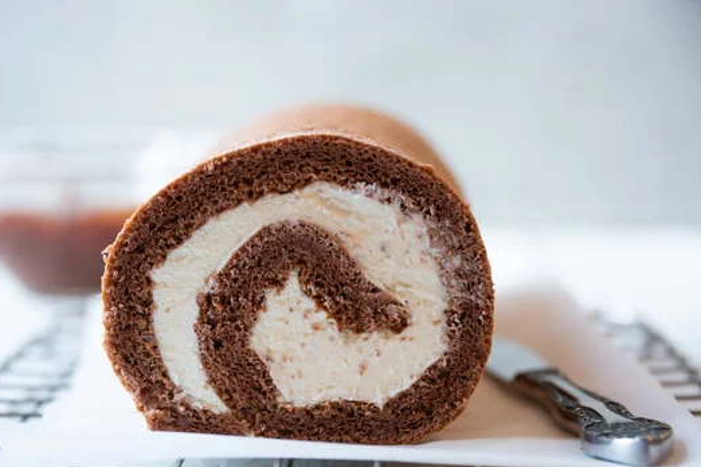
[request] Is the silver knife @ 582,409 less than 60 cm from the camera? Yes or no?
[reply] Yes
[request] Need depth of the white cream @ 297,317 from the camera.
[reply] 33.0 cm
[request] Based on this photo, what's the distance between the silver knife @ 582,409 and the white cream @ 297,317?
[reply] 7.4 cm
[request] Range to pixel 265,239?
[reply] 32.7 cm
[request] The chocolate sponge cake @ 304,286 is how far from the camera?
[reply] 32.8 cm
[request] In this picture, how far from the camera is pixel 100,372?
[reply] 37.4 cm
